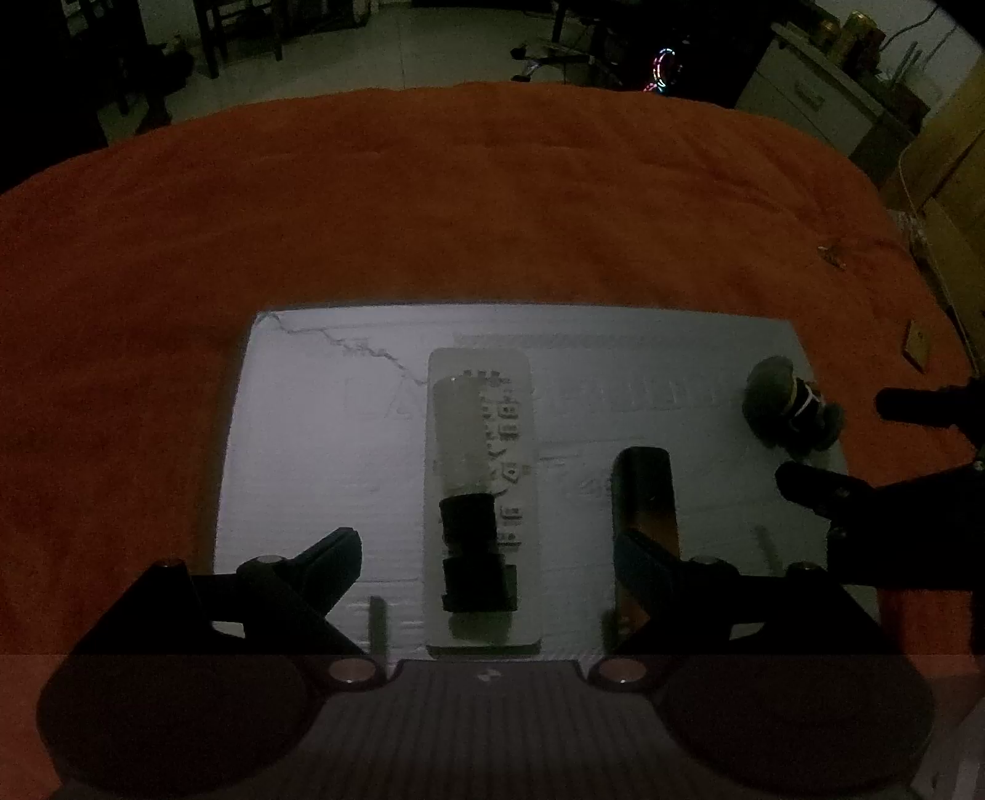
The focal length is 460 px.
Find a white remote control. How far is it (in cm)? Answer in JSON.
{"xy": [500, 373], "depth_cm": 22.3}
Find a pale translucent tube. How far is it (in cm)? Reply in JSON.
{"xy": [460, 429], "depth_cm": 20.8}
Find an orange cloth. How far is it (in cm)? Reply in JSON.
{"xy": [141, 254], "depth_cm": 27.5}
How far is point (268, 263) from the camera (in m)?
0.28
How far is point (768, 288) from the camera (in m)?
0.33
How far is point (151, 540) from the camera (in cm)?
19.8
